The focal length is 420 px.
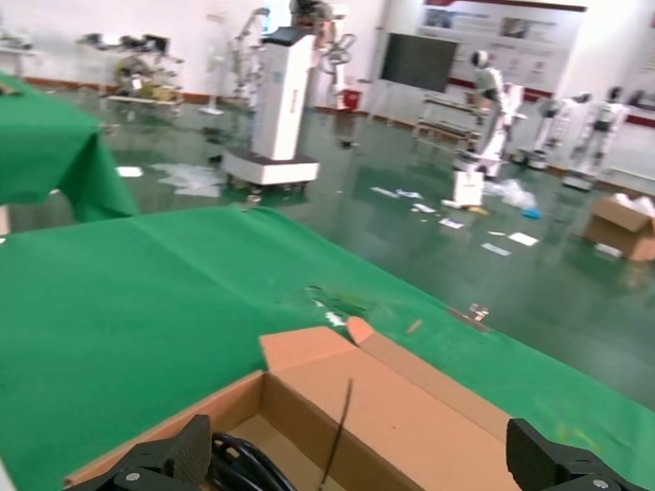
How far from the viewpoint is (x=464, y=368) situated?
0.553 metres

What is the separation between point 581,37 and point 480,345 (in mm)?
5911

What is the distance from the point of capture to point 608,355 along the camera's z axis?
2157mm

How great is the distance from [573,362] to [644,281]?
1.704 meters

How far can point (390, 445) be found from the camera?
1.167 feet

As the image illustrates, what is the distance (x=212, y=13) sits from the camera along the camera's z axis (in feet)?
16.719

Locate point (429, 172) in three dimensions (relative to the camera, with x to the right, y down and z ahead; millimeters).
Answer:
(1188, -850, 4815)

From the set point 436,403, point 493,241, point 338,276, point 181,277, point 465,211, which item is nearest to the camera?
point 436,403

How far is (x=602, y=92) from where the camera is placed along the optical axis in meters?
4.973

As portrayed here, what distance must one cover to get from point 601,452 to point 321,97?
19.998 ft

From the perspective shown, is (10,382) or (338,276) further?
(338,276)

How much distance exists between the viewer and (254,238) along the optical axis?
787mm

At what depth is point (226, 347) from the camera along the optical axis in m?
0.498

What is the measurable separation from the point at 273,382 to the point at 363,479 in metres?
0.117

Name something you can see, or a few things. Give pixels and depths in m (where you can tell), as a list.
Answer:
- cord [242,465]
- lid [427,411]: 0.443 m

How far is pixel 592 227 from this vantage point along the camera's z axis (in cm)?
361.4

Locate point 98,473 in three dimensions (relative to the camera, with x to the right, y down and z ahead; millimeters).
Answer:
(-158, 157, 283)
